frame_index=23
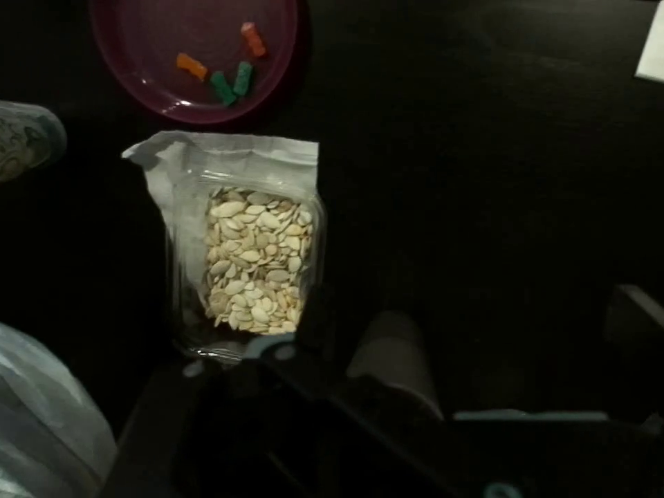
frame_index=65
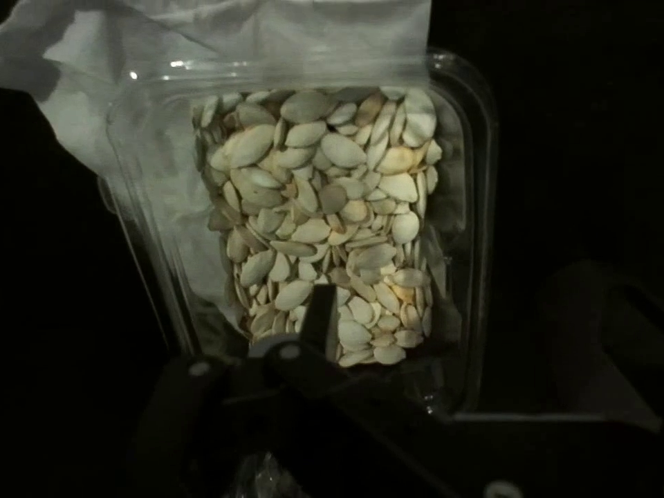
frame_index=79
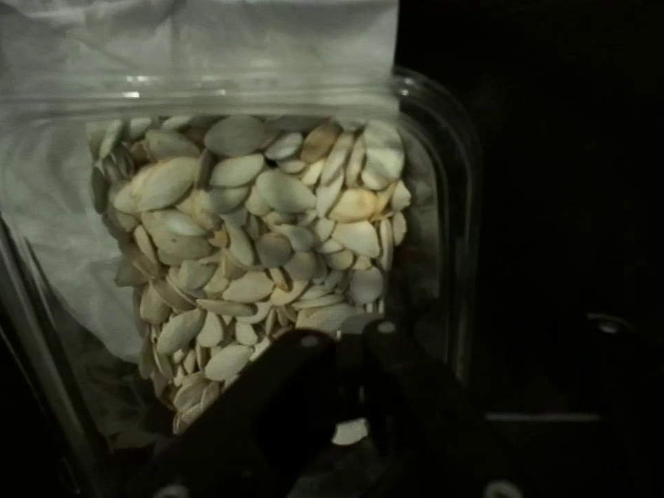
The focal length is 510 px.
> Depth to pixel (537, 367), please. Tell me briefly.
It's about 248 mm away.
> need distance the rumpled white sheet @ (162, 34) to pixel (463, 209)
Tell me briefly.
I'd say 125 mm.
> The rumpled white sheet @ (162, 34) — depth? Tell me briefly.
Maybe 164 mm.
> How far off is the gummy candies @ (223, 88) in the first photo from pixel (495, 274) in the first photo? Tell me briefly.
approx 317 mm
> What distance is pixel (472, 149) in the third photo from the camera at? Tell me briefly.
The depth is 195 mm.
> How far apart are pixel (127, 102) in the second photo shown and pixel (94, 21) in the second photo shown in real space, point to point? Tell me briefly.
Roughly 34 mm.
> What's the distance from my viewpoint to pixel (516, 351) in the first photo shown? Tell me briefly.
Pixel (516, 351) in the first photo shown sits about 515 mm away.
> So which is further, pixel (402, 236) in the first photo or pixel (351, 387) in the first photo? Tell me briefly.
Pixel (402, 236) in the first photo lies farther out.
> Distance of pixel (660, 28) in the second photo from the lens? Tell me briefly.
I'd estimate 214 mm.
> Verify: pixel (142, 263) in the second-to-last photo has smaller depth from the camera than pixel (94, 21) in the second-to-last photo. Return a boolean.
false
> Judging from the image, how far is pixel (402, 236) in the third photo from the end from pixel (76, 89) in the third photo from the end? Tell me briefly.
Straight line: 347 mm.
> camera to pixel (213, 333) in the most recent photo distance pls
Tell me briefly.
206 mm or so.
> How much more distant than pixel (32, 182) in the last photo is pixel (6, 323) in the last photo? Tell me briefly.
Approximately 38 mm.
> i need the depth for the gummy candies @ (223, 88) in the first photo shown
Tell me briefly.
I'd say 483 mm.
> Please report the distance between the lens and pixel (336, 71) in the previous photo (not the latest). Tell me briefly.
Somewhere near 212 mm.
